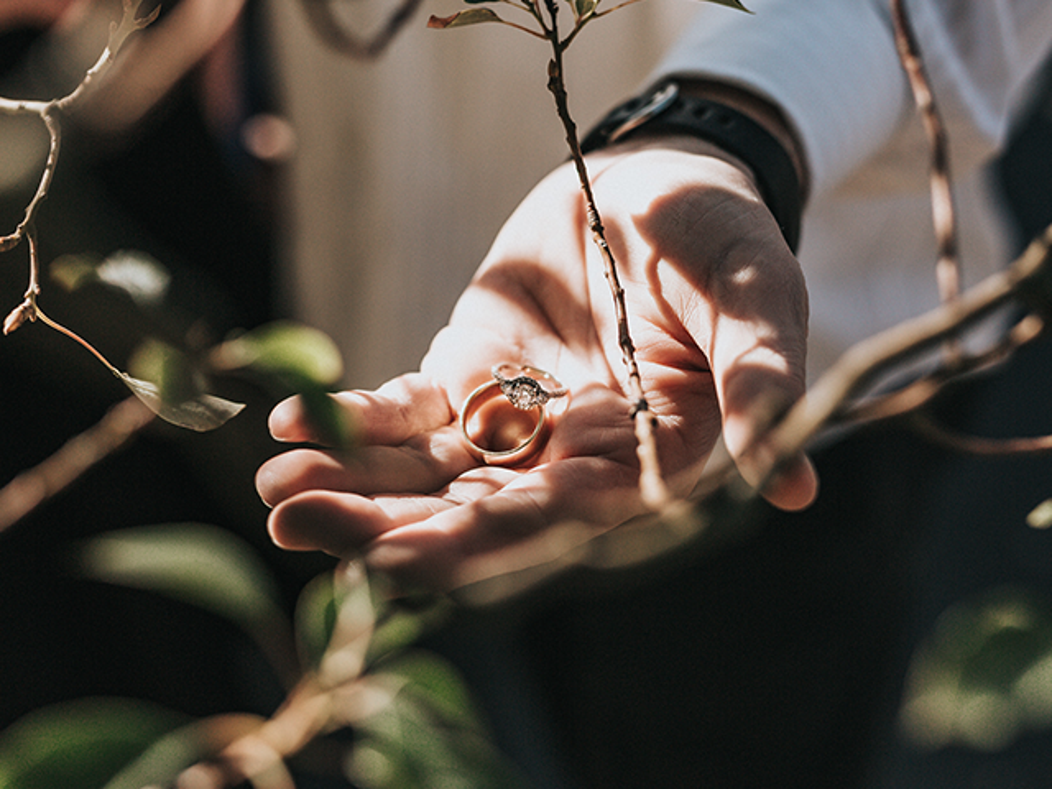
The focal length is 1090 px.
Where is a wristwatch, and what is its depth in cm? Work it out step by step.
Location: (714, 132)
Endpoints: (625, 102), (801, 186)
Size in the image = √((801 - 625)² + (186 - 102)²) = 195 px
Real size ≈ 6.3 cm
Distance = focal length × real size / size in the image = 1090 × 6.3 / 195 = 35.2 cm
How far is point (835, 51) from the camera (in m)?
0.388
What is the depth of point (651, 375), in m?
0.297
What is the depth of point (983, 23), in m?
0.399
